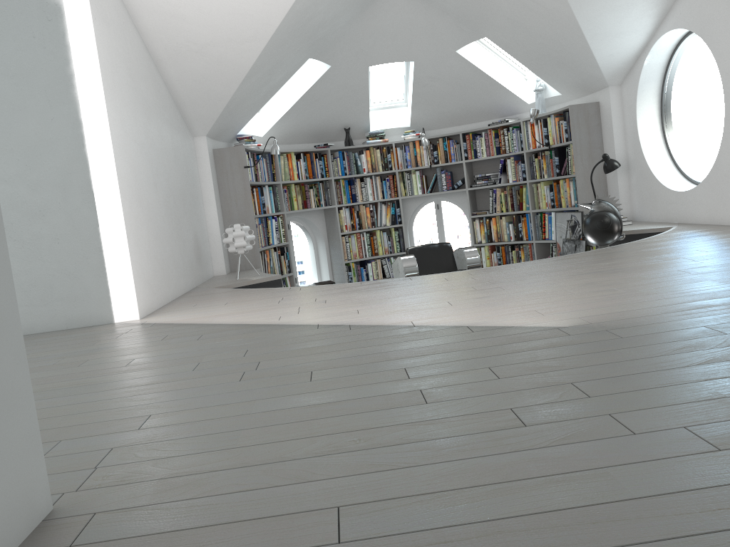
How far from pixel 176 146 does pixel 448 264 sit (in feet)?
10.2

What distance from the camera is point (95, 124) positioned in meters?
4.03

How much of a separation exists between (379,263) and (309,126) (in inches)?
83.1

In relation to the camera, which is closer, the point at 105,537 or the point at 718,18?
the point at 105,537

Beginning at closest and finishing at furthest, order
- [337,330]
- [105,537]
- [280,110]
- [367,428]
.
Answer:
[105,537] → [367,428] → [337,330] → [280,110]

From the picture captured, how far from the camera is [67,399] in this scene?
229 cm

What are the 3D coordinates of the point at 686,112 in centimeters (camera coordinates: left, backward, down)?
(-1484, -2913, -657)

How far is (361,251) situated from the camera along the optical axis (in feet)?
28.7

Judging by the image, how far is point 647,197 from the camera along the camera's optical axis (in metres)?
6.55

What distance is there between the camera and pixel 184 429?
1.79m

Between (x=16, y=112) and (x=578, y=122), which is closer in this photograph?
(x=16, y=112)

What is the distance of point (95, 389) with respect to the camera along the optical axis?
2.38 metres

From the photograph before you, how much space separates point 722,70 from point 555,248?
309 cm

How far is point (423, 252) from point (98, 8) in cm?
410

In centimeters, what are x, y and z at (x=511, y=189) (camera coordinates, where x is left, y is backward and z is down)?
(-192, -828, -85)

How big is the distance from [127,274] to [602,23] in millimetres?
4624

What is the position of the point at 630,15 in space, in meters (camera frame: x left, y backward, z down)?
(-2.39, -5.69, -2.16)

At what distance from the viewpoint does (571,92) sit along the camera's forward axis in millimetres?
7440

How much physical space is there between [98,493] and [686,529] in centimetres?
118

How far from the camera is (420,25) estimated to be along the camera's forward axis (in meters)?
7.28

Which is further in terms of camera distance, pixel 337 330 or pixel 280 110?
pixel 280 110

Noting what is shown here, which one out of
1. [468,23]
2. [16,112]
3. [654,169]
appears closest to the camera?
[16,112]

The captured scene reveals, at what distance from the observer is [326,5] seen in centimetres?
568
